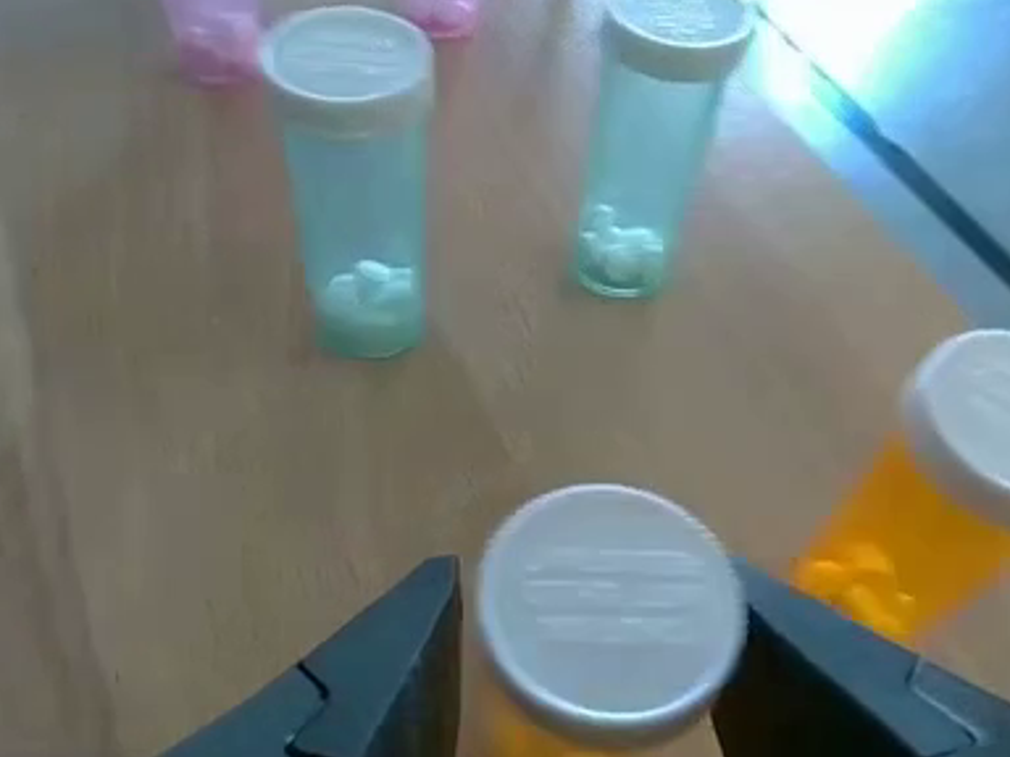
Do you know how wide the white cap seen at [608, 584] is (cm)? Best guess: 2.7 centimeters.
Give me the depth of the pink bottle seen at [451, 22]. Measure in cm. That's 23.6 centimeters.
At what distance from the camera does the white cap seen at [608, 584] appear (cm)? It's roughly 8.6 centimeters from the lens.
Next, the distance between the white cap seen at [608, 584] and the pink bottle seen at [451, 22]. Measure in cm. Approximately 20.1 centimeters.
